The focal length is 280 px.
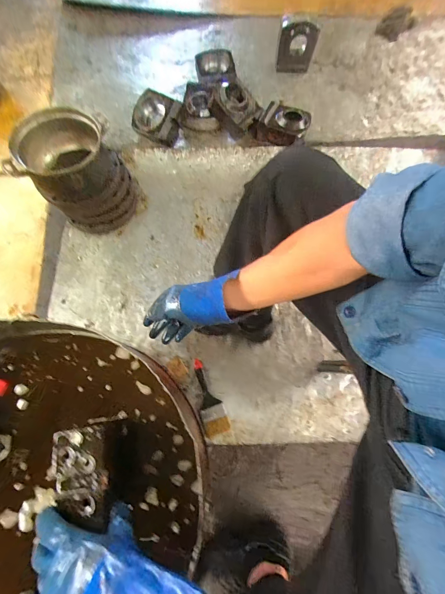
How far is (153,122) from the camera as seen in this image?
1.21 metres

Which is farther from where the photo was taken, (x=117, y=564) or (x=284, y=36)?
(x=284, y=36)

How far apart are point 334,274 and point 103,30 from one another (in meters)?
2.15

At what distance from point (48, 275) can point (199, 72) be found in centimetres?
123.6

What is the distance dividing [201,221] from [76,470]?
0.86 metres

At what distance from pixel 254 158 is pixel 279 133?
0.23 meters

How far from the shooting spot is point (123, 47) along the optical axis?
1509 millimetres

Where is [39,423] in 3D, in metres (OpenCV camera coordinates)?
(-0.324, 0.223, 0.490)

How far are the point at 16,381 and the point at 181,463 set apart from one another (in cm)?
34.2

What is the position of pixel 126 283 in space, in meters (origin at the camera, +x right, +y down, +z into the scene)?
(-0.320, -0.043, 0.929)

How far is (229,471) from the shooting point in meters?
0.73

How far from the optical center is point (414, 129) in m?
1.30

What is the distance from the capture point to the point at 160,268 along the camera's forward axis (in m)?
0.96

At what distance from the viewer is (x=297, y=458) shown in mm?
761

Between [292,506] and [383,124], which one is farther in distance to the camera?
[383,124]

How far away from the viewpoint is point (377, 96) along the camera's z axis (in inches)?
56.33

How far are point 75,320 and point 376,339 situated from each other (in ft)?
2.71

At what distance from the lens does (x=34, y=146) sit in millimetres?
866

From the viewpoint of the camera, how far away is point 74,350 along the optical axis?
0.54 metres

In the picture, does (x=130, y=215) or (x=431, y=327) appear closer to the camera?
(x=431, y=327)

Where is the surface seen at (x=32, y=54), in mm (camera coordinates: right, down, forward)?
(-980, -1247, 1448)

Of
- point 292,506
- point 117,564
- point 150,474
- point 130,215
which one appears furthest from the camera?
point 130,215

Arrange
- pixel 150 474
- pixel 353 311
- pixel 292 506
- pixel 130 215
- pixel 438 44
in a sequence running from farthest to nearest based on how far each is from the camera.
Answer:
1. pixel 438 44
2. pixel 130 215
3. pixel 292 506
4. pixel 150 474
5. pixel 353 311
